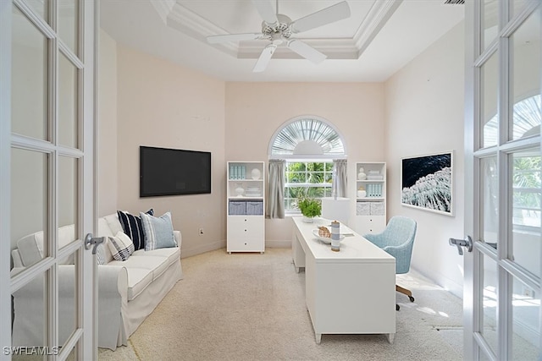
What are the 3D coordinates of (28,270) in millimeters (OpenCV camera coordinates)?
(-684, 253, 753)

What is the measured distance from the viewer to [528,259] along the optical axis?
30.6 inches

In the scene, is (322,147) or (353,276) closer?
(353,276)

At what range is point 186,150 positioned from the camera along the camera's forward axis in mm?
4340

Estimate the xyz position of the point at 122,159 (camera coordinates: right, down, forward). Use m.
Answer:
(-1.99, -0.28, 3.58)

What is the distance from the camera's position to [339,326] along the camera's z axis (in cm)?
202

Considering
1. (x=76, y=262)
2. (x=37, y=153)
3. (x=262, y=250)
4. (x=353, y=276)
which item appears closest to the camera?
(x=37, y=153)

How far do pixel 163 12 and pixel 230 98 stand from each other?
78.3 inches

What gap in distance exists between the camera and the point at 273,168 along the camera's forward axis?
16.1 ft

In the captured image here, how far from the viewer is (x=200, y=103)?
4.51 metres

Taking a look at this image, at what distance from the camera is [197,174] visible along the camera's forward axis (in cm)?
450

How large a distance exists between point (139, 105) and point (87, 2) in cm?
285

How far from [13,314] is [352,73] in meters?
4.82

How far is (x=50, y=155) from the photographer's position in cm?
87

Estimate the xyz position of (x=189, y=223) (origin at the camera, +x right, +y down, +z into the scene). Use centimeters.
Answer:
(-135, 71, 441)

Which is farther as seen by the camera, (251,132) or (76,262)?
(251,132)

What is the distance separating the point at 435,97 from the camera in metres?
3.34

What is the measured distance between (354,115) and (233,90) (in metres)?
2.27

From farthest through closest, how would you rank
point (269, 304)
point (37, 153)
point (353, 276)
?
point (269, 304) > point (353, 276) > point (37, 153)

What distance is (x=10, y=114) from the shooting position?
0.65 m

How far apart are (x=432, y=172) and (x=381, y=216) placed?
1502 mm

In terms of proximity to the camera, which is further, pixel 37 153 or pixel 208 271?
pixel 208 271

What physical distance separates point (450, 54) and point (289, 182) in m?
3.07
